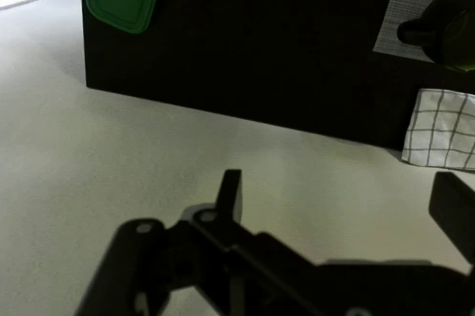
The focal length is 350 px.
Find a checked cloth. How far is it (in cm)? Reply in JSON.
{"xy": [467, 130], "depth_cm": 62.5}
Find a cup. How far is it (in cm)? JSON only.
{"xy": [469, 37], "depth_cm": 48.2}
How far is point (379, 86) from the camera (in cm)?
61.0
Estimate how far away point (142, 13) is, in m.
0.528
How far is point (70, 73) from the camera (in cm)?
65.4
